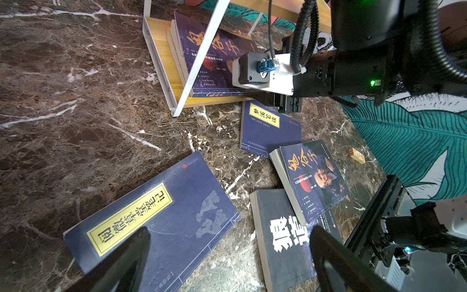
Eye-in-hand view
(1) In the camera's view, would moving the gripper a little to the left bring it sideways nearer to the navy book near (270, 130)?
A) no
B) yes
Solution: A
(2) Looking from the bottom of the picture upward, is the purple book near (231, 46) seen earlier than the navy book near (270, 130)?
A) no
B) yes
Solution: A
